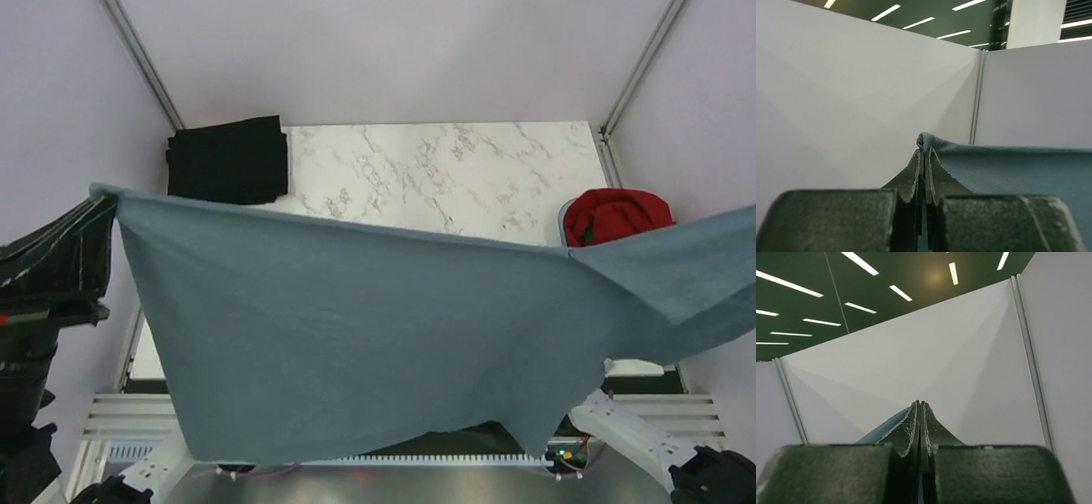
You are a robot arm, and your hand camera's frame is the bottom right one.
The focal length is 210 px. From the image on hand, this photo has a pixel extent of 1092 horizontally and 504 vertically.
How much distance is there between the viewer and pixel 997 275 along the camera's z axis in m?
2.419

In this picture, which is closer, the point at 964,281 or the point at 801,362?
the point at 801,362

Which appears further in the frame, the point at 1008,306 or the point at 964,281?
the point at 964,281

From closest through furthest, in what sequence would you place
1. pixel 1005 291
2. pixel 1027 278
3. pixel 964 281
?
pixel 1027 278 < pixel 1005 291 < pixel 964 281

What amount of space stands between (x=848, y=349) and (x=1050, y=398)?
884mm

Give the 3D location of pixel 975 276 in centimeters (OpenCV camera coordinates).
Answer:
(60.0, -117.3, 234.2)

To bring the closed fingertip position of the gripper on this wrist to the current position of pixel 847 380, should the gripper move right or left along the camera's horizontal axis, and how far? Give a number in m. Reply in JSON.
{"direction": "left", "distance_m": 0.372}

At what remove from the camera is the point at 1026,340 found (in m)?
0.794

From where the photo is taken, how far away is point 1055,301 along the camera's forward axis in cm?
57.7

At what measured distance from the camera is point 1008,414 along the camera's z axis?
860mm

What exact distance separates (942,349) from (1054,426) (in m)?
0.527

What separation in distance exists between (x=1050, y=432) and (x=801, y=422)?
1216mm

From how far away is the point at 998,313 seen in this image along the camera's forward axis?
0.801 meters

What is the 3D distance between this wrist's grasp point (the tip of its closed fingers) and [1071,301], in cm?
56.1

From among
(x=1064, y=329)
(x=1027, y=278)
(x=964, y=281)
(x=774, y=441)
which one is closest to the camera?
(x=1064, y=329)

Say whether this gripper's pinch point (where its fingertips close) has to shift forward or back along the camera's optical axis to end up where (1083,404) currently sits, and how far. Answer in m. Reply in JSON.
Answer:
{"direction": "forward", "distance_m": 0.390}

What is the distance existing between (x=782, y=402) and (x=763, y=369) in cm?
18.3

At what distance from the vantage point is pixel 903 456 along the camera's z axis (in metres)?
0.043

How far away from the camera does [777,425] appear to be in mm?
1012

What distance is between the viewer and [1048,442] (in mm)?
828

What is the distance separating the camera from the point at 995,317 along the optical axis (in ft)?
2.644

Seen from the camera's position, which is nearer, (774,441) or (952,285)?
(774,441)

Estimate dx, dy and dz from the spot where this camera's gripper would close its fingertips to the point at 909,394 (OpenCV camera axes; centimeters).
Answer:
(-6.2, 5.3, 79.8)

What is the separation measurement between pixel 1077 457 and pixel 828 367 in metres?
1.066

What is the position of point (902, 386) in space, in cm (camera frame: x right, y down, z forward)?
(-9.6, 3.5, 94.8)

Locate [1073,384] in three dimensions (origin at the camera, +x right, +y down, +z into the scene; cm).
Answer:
(42.4, 1.9, 57.3)

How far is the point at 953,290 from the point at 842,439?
2.143 meters
